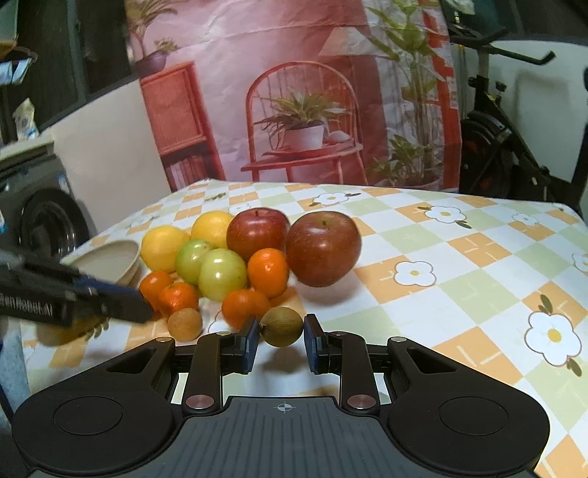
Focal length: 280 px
For a 2 inches opening, is the small brown fruit narrow enough? (Y/N)
Y
What distance is the checked tablecloth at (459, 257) from the camera at? Roughly is fine.
Approx. 9 inches
what is distance between the checked tablecloth and the washing machine at (48, 220)
Roughly is fine.
Approx. 59 inches
